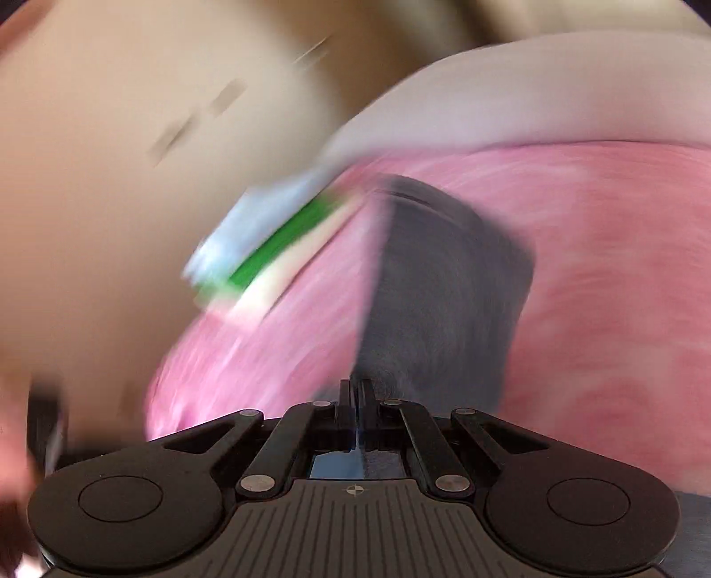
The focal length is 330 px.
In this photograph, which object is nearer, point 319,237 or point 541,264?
point 541,264

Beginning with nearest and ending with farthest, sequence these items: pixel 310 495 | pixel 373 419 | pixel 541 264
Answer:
pixel 310 495, pixel 373 419, pixel 541 264

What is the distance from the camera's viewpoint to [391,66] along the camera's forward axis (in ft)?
5.466

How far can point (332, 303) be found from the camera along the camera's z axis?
42.0 cm

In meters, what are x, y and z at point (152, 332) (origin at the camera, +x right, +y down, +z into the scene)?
(-0.954, 0.101, 1.335)

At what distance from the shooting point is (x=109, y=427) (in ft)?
4.064

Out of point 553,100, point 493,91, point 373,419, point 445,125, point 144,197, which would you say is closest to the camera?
point 373,419

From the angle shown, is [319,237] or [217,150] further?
[217,150]

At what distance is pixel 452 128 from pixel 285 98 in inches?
50.82

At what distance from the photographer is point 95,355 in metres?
1.162

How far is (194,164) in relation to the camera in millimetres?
1278

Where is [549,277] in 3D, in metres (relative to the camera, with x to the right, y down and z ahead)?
(0.177, -0.031, 0.268)

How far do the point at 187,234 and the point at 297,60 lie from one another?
1.090 m

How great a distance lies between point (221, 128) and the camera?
51.26 inches

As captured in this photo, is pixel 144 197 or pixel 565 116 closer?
pixel 565 116

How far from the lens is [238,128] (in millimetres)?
1348

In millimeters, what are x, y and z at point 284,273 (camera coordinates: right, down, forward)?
(-117, -61, 525)

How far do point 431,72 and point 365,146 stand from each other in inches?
9.96

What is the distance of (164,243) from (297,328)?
1210mm

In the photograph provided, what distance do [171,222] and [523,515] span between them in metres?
1.572

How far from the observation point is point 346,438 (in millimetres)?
91

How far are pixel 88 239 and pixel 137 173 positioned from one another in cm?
36.0

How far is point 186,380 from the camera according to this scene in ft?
1.850
